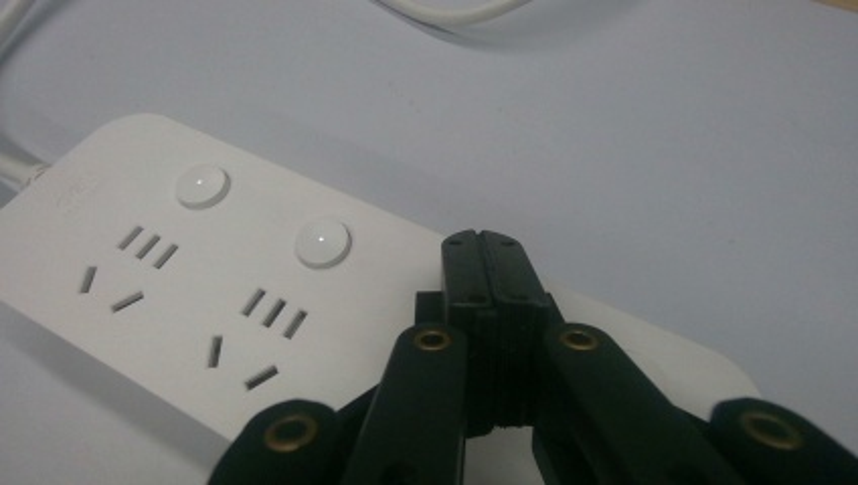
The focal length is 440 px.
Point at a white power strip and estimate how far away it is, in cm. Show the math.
Position in the image: (225, 277)
Opposite edges: (158, 392), (258, 158)
Span in pixels = sqrt((258 - 158)^2 + (392 - 158)^2) = 254 px
Physical span ≈ 6.8 cm
Distance = focal length * physical span / span in pixels = 440 * 6.8 / 254 = 11.8 cm
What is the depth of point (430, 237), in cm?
11.9
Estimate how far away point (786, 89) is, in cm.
18.9
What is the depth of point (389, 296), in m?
0.111
